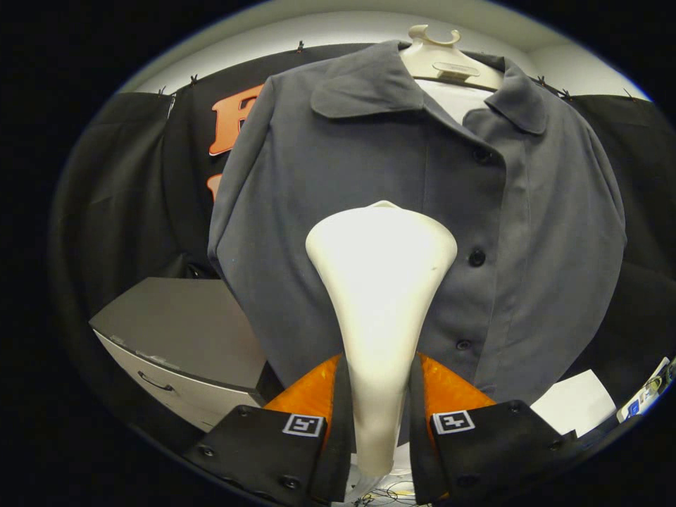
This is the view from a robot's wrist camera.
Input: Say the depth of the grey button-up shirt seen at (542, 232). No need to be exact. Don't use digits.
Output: one hundred forty-two millimetres
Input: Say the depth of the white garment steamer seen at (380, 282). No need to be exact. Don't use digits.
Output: one hundred twenty-six millimetres
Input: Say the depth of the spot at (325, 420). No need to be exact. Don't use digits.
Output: sixty-six millimetres
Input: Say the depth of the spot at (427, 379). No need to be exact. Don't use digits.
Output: ninety-three millimetres
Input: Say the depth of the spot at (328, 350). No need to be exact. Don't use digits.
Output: one hundred eighty-five millimetres
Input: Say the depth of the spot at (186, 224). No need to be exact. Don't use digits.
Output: nine hundred twenty millimetres
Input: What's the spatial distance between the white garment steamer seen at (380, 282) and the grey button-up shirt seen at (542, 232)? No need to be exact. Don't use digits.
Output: one hundred fifty-nine millimetres
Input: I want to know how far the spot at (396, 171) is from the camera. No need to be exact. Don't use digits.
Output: one hundred sixty millimetres
